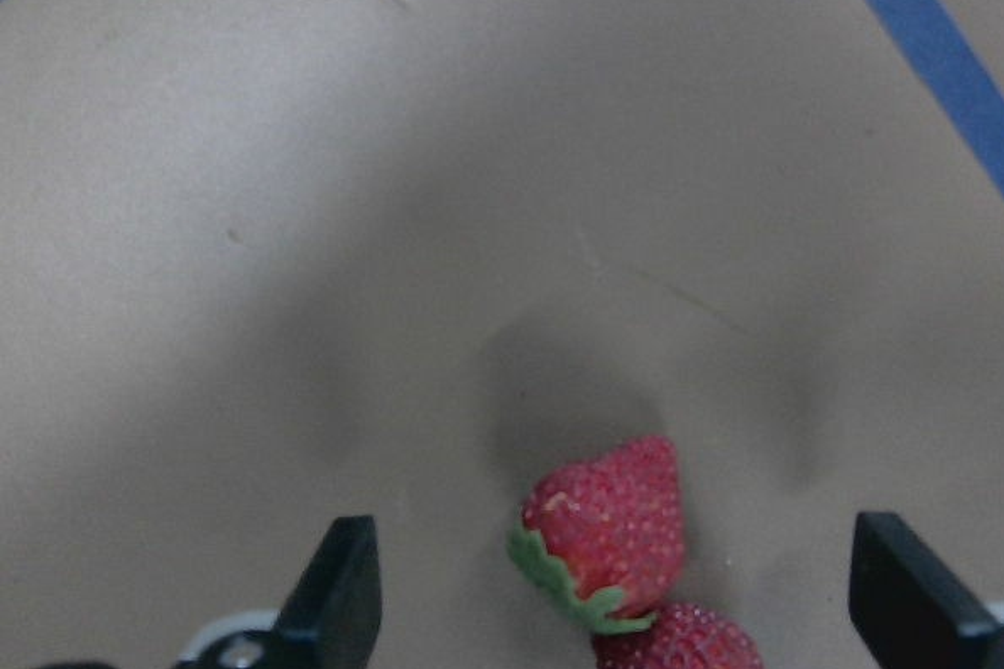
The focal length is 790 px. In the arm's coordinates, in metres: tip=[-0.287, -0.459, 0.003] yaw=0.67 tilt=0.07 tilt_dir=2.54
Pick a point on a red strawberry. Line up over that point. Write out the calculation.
Red strawberry: at (599, 533)
Spot straight below the gripper: (611, 544)
Gap right in the image ≈ -0.003 m
Gap up in the image ≈ 0.012 m
Image right, in the arm's axes = (cos(yaw), sin(yaw)) = (cos(0.67), sin(0.67)) = (0.784, 0.621)
Image up, in the arm's axes = (-sin(yaw), cos(yaw)) = (-0.621, 0.784)
Move = gap right × image right + gap up × image up = -0.003 × (0.784, 0.621) + 0.012 × (-0.621, 0.784) = (-0.010, 0.008) m
Goal = tip + move = (-0.287, -0.459) + (-0.010, 0.008) = (-0.297, -0.451) m
Length of the move = √((-0.010)² + 0.008²) = 0.013 m
Lined up before the move (within 0.02 m)? 0.013 < 0.02, so yes
